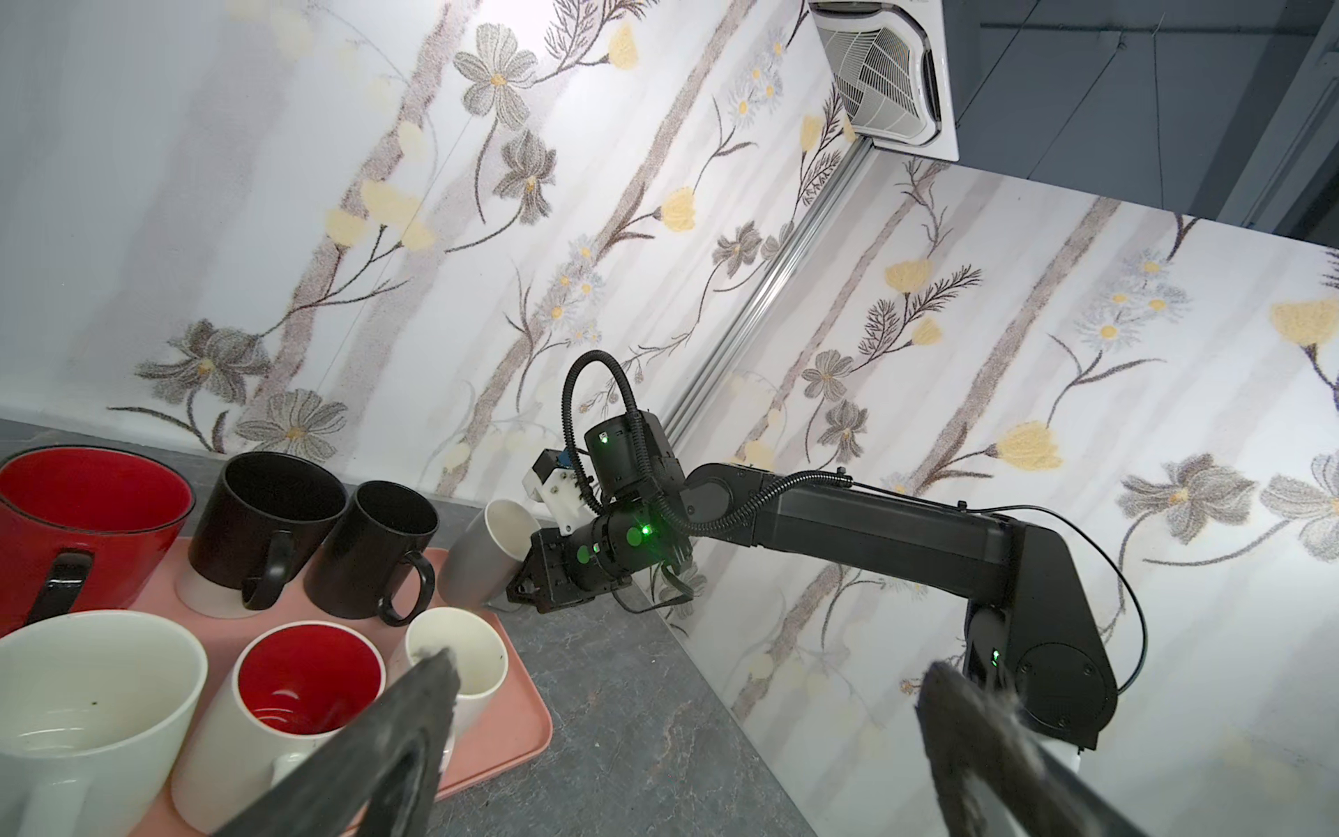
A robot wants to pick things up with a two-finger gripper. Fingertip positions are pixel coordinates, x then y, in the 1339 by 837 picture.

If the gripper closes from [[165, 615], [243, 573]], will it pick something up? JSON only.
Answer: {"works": false, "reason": "misses"}

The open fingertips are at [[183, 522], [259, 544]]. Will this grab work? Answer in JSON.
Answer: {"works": false, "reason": "finger_hits_object"}

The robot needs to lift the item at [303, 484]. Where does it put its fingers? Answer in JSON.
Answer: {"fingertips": [[186, 511], [319, 558]]}

